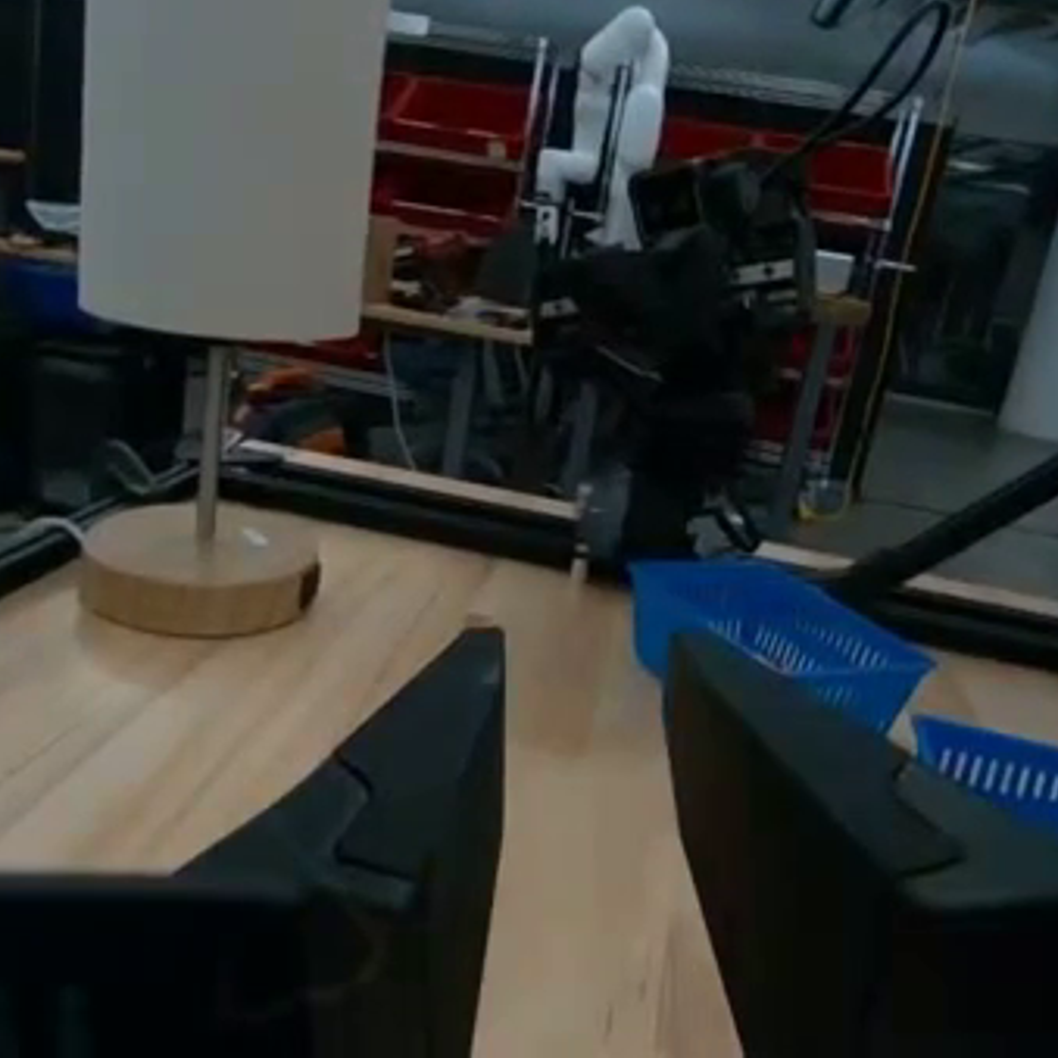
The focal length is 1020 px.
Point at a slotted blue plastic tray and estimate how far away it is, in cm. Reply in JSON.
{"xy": [738, 600], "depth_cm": 65.7}
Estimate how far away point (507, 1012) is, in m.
0.332
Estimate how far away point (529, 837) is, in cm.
42.9
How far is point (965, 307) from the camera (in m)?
4.797
